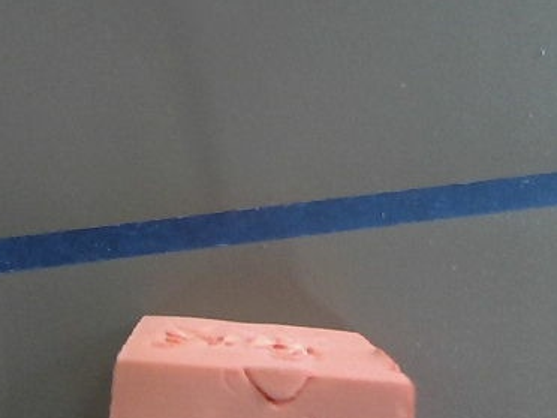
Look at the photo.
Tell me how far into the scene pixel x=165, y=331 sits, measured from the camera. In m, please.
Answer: 0.172 m.
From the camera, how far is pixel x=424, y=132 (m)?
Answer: 0.202 m.
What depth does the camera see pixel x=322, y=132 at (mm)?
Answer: 199 mm.
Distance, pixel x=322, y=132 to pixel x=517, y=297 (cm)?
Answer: 7.3 cm.
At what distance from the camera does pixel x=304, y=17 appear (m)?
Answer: 0.198 m.
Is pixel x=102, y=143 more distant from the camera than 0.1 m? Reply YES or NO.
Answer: YES.
